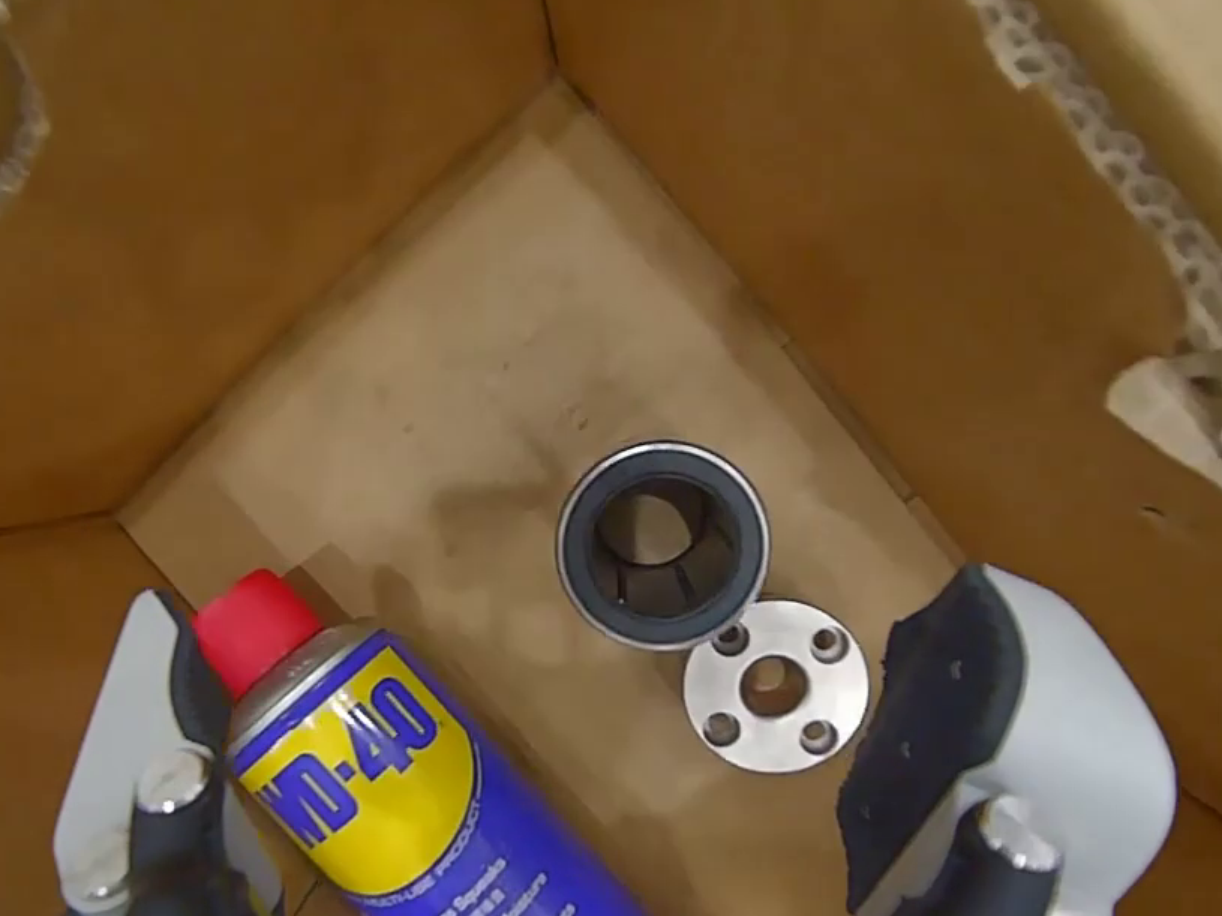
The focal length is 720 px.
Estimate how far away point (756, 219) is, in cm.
17.5
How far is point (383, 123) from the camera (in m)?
0.181
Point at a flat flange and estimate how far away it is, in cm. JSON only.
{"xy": [775, 687], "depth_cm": 22.7}
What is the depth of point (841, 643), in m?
0.216
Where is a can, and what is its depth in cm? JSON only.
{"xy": [432, 816], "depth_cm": 20.2}
